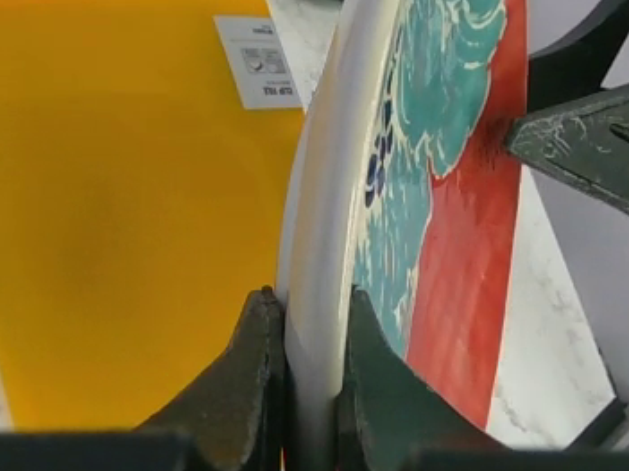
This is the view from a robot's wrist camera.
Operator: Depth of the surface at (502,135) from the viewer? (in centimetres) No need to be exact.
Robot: Depth: 26 cm.
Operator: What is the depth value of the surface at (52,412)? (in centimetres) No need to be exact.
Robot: Its depth is about 35 cm.
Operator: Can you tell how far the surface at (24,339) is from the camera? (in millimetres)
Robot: Close to 346 mm.
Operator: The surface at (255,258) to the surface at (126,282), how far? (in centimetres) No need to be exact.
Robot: It's about 9 cm.
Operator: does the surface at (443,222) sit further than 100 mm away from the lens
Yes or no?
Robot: Yes
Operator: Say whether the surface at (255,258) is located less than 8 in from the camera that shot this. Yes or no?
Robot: No
